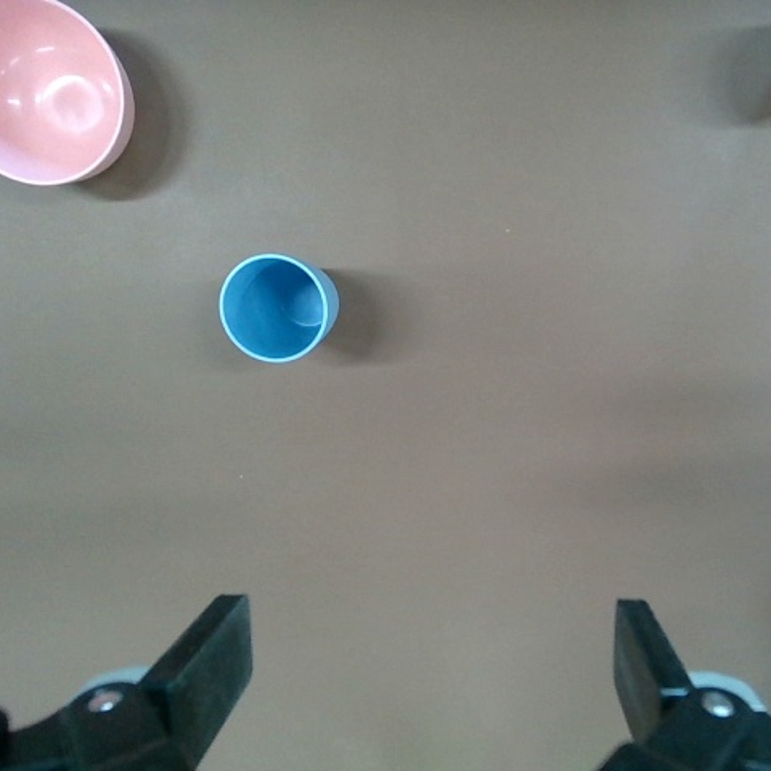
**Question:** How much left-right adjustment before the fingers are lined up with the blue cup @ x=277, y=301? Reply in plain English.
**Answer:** 16.2 cm to the left, roughly.

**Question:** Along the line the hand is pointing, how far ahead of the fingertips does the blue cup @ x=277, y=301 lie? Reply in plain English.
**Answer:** Still 39.2 cm.

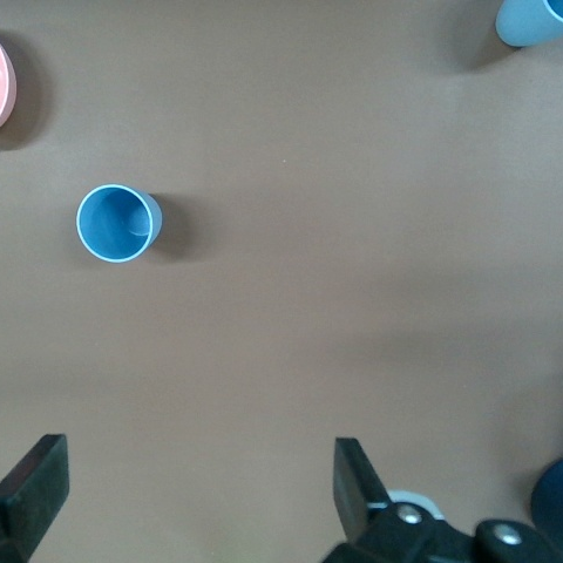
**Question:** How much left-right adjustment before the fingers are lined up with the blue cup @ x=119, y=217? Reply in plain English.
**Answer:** 12.6 cm to the left, roughly.

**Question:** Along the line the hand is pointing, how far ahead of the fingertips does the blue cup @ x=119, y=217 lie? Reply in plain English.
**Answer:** Still 40.2 cm.

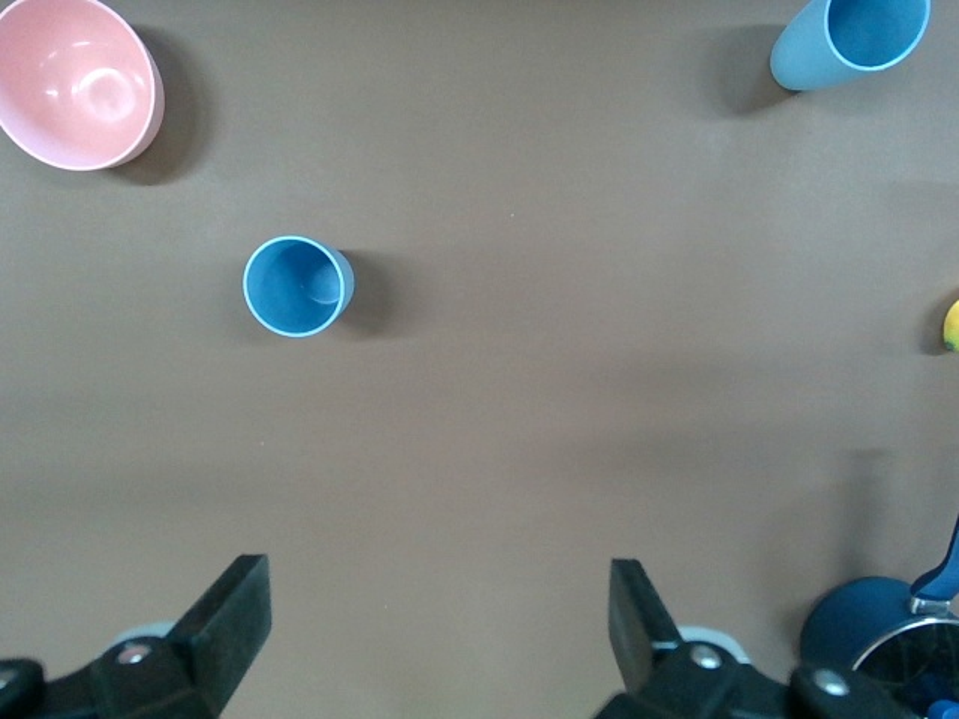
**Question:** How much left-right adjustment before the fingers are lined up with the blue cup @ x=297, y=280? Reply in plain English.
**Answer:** 16.0 cm to the left, roughly.

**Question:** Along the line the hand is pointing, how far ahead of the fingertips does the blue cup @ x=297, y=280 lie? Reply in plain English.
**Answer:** Still 39.4 cm.

